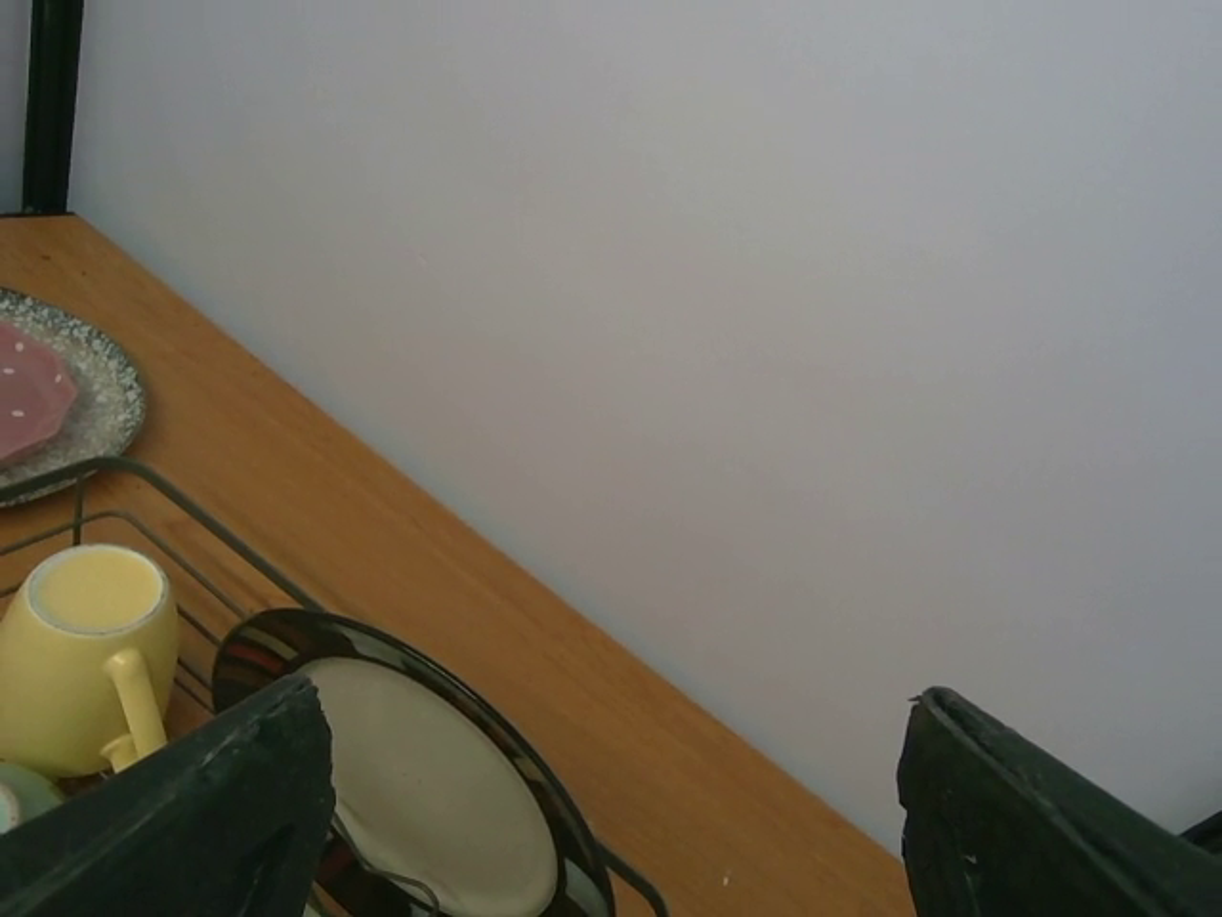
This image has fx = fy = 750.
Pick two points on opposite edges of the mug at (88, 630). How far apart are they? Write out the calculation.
Actual span ≈ 11.7 cm
Edges: (88, 545), (88, 772)
Span in pixels = 772 - 545 = 227 px
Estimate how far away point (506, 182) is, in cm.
58.1
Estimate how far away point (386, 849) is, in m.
0.38
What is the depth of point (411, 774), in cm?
34.5
